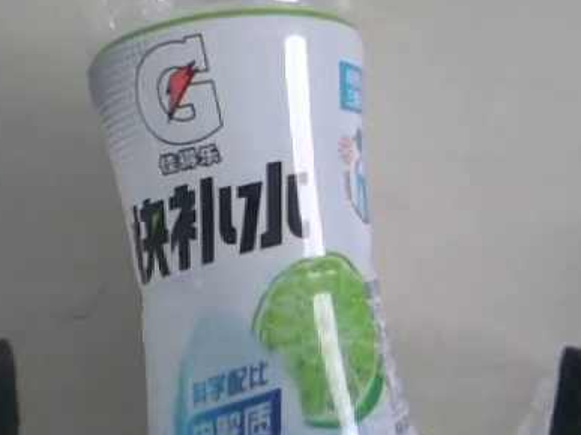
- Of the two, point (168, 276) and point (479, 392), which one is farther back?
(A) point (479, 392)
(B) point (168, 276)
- (A)
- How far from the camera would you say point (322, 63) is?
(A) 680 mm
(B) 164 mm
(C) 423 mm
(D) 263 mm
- (B)
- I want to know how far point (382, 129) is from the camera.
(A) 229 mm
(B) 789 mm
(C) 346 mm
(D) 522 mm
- (A)
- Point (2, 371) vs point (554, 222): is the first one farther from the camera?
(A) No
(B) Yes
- (A)
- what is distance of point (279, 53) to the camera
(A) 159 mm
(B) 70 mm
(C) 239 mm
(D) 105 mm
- (A)
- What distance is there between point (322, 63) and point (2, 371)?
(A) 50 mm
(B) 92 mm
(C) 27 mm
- (B)
